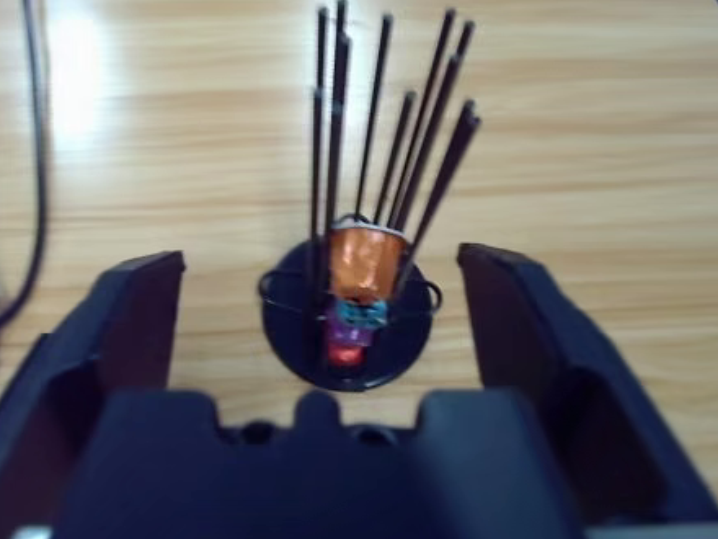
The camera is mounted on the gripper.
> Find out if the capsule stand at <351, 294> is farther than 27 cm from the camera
no
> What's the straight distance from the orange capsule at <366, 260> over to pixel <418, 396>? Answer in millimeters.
around 132 mm
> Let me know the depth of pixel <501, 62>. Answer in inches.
around 17.1 in
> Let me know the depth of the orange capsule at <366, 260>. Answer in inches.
around 7.7 in
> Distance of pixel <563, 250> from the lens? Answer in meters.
around 0.354 m
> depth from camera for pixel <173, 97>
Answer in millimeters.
around 383 mm
